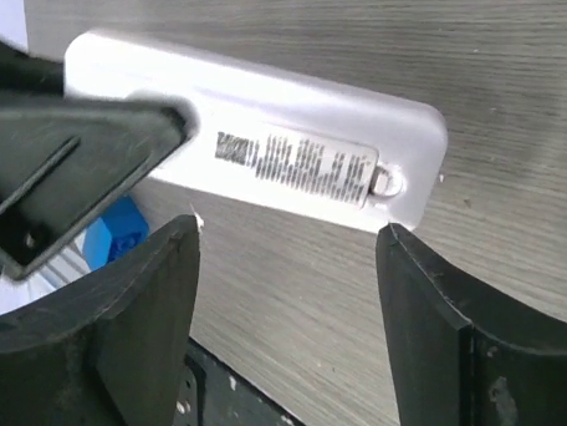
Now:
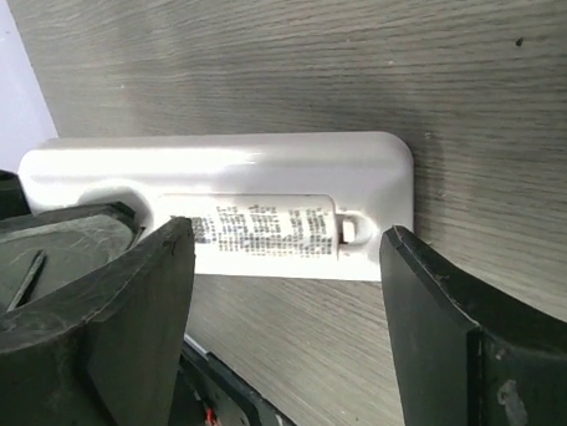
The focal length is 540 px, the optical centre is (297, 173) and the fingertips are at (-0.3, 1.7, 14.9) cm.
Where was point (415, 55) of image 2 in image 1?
[501, 47]
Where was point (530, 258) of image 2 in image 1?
[557, 210]
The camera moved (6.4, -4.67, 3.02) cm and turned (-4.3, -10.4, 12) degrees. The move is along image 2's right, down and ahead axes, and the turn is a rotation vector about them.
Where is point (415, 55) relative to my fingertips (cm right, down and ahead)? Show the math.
Match in image 1: (501, 47)
Lens distortion: small
Corrected for the turn = (501, 47) rotated by (4.3, 10.4, -12) degrees = (589, -65)
Parallax in x = 589 − 415 = 174 px
Pixels from centre = 589 − 297 = 292 px
Depth = (focal length × move right − pixels from centre × move ahead) ÷ parallax = (540 × 6.4 − 292 × 3.02) ÷ 174 = (3456 − 881.84) ÷ 174 = 2574.16 ÷ 174 = 14.8 cm
Right of the camera = (x − centre x) × depth ÷ focal length = (415 − 297) × 14.8 ÷ 540 = 3.2 cm
Down from the camera = (y − centre y) × depth ÷ focal length = (55 − 173) × 14.8 ÷ 540 = -3.2 cm
From the fingertips = (right, down, depth) − fingertips = (3.2, -3.2, 14.8) − (-0.3, 1.7, 14.9) = (3.5, -4.9, -0.1) cm
Is that point where the fingertips would close? no
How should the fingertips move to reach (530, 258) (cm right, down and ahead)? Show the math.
Match in image 1: (557, 210)
Lens distortion: small
Corrected for the turn = (557, 210) rotated by (4.3, 10.4, -12) degrees = (689, 99)
Parallax in x = 689 − 530 = 159 px
Pixels from centre = 689 − 297 = 392 px
Depth = (focal length × move right − pixels from centre × move ahead) ÷ parallax = (540 × 6.4 − 392 × 3.02) ÷ 159 = (3456 − 1183.84) ÷ 159 = 2272.16 ÷ 159 = 14.3 cm
Right of the camera = (x − centre x) × depth ÷ focal length = (530 − 297) × 14.3 ÷ 540 = 6.2 cm
Down from the camera = (y − centre y) × depth ÷ focal length = (258 − 173) × 14.3 ÷ 540 = 2.3 cm
From the fingertips = (right, down, depth) − fingertips = (6.2, 2.3, 14.3) − (-0.3, 1.7, 14.9) = (6.5, 0.6, -0.6) cm
Is that point where the fingertips would close? no
